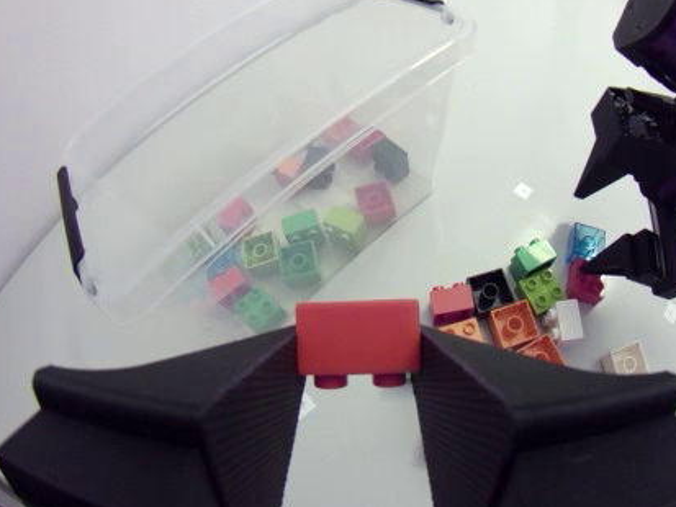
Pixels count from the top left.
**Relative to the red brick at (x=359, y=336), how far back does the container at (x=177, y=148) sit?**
The extra depth of the container at (x=177, y=148) over the red brick at (x=359, y=336) is 0.202 m.

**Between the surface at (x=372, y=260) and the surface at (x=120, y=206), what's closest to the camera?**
For the surface at (x=372, y=260) versus the surface at (x=120, y=206), closer to the camera is the surface at (x=120, y=206).

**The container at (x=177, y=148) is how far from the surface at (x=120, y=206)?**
The straight-line distance between the surface at (x=120, y=206) and the container at (x=177, y=148) is 0.073 m.

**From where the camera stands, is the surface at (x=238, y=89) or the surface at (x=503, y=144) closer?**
Out of the surface at (x=238, y=89) and the surface at (x=503, y=144), closest to the camera is the surface at (x=238, y=89).

